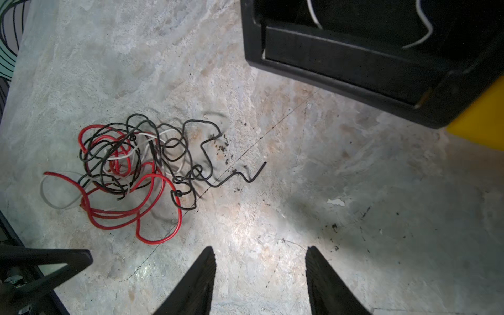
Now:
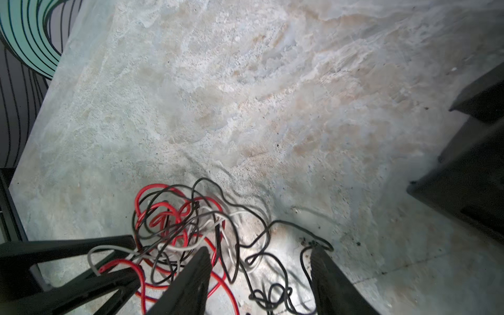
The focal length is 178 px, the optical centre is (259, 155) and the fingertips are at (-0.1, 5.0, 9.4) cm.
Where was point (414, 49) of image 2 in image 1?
out of view
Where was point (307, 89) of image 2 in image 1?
[205, 26]
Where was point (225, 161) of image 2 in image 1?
[157, 98]
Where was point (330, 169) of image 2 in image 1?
[224, 79]
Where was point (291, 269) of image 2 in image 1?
[205, 159]
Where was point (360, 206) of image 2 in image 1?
[244, 98]
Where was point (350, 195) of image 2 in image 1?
[237, 92]
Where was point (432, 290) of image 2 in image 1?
[287, 137]
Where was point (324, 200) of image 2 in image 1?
[222, 102]
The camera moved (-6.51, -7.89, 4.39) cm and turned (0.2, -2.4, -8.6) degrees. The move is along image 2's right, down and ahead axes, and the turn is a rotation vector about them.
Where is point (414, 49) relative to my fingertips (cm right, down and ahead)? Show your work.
Match in image 1: out of view, so can't triangulate
Depth ≈ 11.2 cm
Right of the camera ≈ 9.8 cm
Down from the camera ≈ -6.3 cm
Offset = (right, down, depth) − fingertips = (9.8, -6.3, 11.2) − (-0.1, 5.0, 9.4) = (9.9, -11.3, 1.8) cm
Is that point where the fingertips would close? no
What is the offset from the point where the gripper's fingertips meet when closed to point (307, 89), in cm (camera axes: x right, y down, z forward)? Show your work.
Match in image 1: (205, 26)
Lens distortion: small
Without the rotation = (205, 26) rotated by (-0.2, 2.4, 8.6) degrees = (233, 22)
Disparity in x = 233 − 307 = -74 px
Pixels from centre = 233 − 259 = -26 px
Depth = (focal length × move right − pixels from centre × move ahead) ÷ disparity = (178 × (-6.51) − (-26) × 4.39) ÷ (-74) = (-1158.78 − (-114.14)) ÷ (-74) = -1044.64 ÷ (-74) = 14.1 cm
Right of the camera ≈ 3.9 cm
Down from the camera ≈ -4.9 cm
Offset = (right, down, depth) − fingertips = (3.9, -4.9, 14.1) − (-0.1, 5.0, 9.4) = (4.0, -9.9, 4.7) cm
Is that point where the fingertips would close? no
